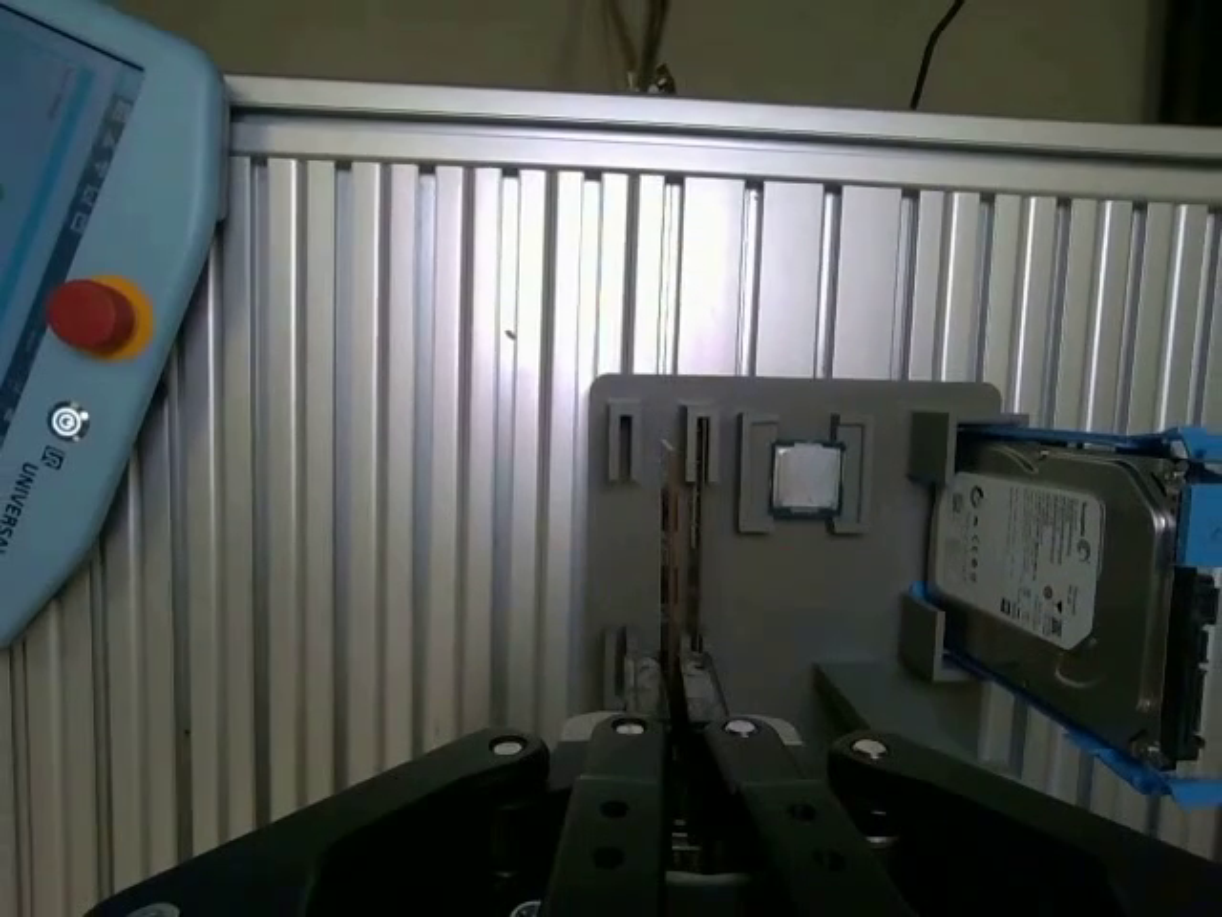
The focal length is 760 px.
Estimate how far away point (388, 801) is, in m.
0.092
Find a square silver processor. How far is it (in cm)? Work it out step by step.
Location: (804, 469)
Edge pixels: (806, 442), (806, 514)
Size in the image = 514 − 442 = 72 px
Real size ≈ 3.5 cm
Distance = focal length × real size / size in the image = 760 × 3.5 / 72 = 36.9 cm
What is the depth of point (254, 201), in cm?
36.0
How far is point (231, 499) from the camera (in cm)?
36.9
